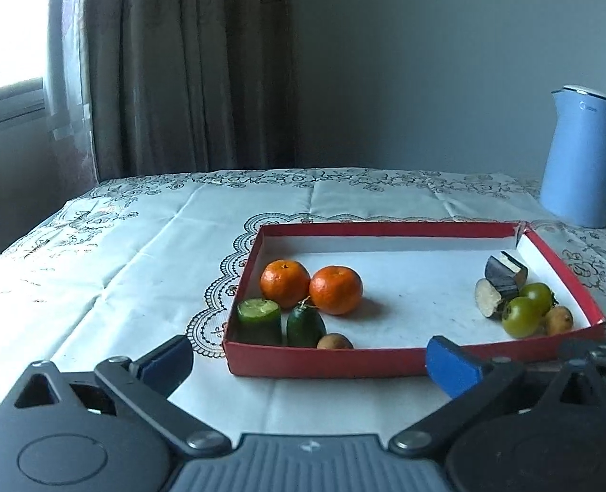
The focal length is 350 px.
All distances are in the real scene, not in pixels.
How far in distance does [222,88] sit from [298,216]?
0.68 metres

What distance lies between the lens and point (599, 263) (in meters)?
0.34

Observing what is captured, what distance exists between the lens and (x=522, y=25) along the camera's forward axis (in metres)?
0.83

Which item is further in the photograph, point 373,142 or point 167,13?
point 373,142

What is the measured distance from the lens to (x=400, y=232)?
37.9cm

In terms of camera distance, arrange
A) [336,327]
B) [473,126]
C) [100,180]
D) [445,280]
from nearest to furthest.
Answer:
[336,327]
[445,280]
[100,180]
[473,126]

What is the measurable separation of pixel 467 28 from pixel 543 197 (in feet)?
2.54

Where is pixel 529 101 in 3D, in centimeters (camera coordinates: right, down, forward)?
(74.6, -48.6, 93.0)

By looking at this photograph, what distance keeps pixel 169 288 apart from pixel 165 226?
16.4cm

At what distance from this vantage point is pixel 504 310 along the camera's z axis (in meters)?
0.26

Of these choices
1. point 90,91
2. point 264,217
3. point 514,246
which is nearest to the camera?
point 514,246

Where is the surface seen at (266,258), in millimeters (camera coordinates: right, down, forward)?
(-39, 13, 376)

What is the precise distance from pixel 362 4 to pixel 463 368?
131.1 centimetres

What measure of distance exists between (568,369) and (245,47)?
1.27 m

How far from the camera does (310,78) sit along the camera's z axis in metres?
1.24

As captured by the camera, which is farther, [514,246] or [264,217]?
[264,217]

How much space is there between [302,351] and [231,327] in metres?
0.06

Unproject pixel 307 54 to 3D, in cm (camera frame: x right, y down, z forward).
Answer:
(1.1, -72.2, 119.9)

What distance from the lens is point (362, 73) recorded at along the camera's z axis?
114.9 cm

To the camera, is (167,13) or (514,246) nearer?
(514,246)

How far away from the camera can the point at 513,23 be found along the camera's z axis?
843 millimetres

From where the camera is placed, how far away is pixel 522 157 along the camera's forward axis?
1020 mm

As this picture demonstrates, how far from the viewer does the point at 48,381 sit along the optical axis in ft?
0.25
